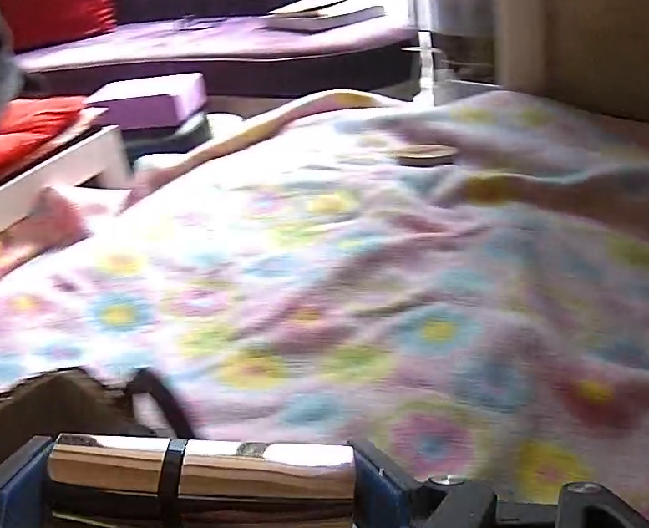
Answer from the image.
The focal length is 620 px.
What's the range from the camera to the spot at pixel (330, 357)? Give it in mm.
It's about 471 mm away.

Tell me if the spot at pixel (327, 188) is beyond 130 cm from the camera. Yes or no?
no

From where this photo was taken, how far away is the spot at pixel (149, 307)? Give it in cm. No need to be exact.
58 cm from the camera.

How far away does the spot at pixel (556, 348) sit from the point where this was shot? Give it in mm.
Close to 423 mm.

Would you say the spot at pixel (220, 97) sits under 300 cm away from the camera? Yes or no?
yes

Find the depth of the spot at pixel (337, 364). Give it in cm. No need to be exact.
The depth is 46 cm.

